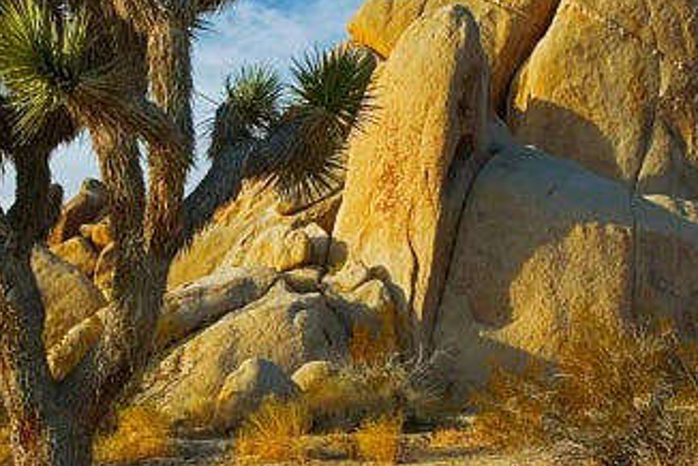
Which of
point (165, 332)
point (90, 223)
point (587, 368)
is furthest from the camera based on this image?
point (90, 223)

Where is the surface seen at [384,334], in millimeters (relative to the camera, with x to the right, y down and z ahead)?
(603, 1757, 21800)

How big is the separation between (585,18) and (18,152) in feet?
82.0

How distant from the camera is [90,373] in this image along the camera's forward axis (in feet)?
24.0

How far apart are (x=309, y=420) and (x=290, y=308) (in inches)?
146

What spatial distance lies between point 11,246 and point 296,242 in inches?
694

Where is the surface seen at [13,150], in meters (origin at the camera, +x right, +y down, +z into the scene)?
(-2.19, -0.54, 8.14)

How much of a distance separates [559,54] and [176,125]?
81.8 ft

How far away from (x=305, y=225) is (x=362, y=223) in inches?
96.8

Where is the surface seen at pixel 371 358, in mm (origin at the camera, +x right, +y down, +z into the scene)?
(367, 2083, 20971)

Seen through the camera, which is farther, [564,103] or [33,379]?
[564,103]

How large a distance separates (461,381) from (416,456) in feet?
17.1

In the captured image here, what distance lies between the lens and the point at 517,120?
1225 inches

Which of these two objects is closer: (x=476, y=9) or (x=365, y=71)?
(x=365, y=71)

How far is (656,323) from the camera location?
812 inches

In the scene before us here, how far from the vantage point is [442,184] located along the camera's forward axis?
2320 cm

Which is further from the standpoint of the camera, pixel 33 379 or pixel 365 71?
pixel 365 71

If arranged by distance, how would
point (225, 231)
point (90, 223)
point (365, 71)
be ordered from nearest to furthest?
point (365, 71) → point (225, 231) → point (90, 223)

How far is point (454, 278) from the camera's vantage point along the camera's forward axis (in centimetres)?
2318

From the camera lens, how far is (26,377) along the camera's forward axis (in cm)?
716

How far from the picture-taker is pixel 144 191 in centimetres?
741

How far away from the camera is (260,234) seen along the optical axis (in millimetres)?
27284

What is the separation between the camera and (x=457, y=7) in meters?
24.6
